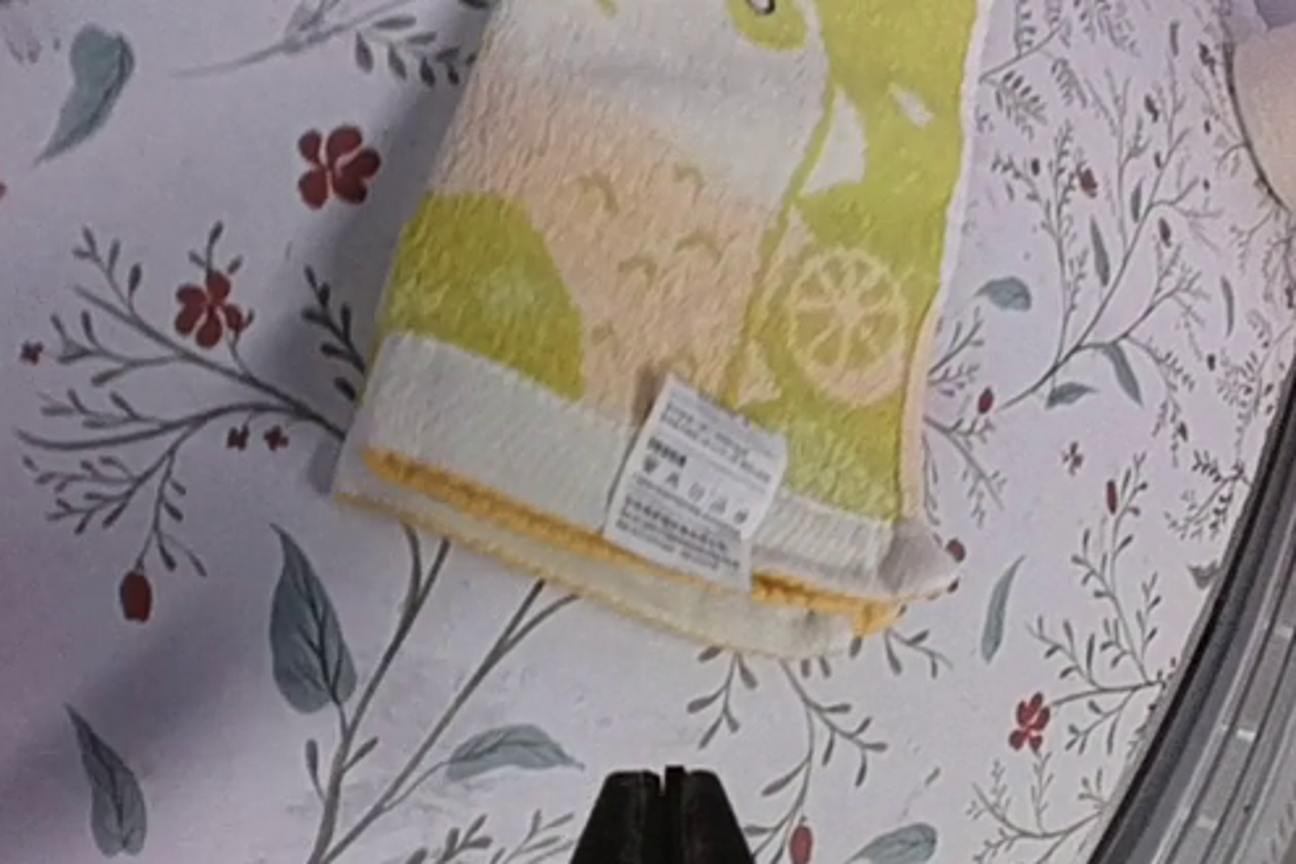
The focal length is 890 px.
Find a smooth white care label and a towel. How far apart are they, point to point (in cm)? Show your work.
Smooth white care label: pixel (700, 483), depth: about 15.9 cm
Towel: pixel (700, 168), depth: about 17.3 cm
Difference in the image plane: about 6.0 cm
Depth difference = 17.3 - 15.9 = 1.4 cm
Distance = sqrt(difference in the image plane^2 + depth difference^2) = sqrt(6.0^2 + 1.4^2) = 6.2 cm
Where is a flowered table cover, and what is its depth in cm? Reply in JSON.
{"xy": [187, 726], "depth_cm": 12.6}
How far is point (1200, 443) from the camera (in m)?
0.299
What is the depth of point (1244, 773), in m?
0.292
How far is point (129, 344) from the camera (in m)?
0.132
